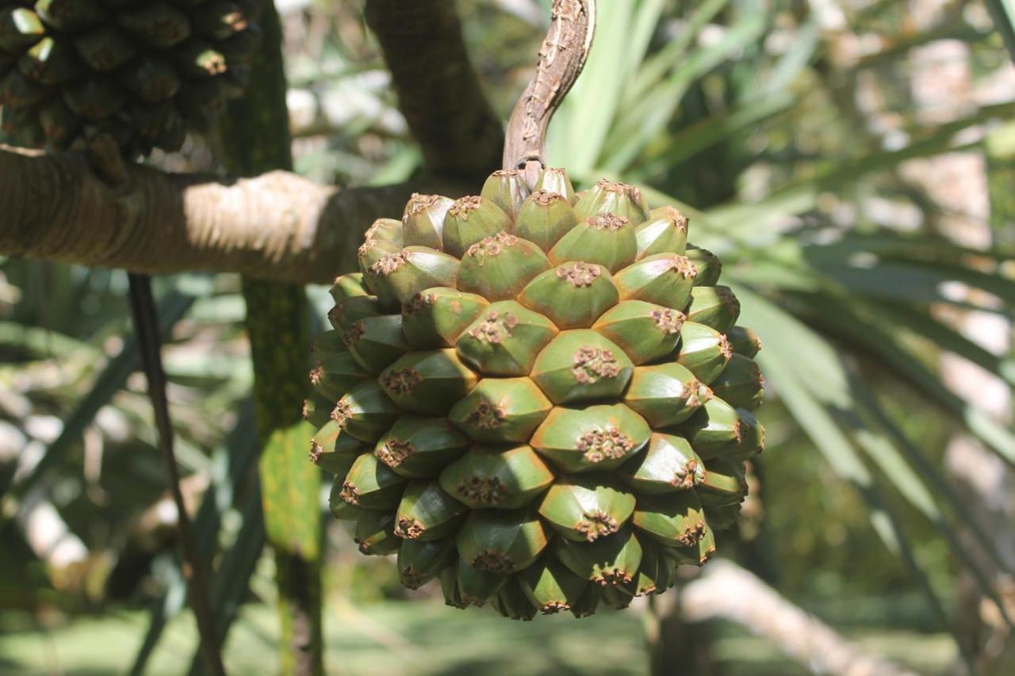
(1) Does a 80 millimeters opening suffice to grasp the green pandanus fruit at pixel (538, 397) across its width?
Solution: No.
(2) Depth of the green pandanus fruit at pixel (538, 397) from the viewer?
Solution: 553 millimeters, roughly.
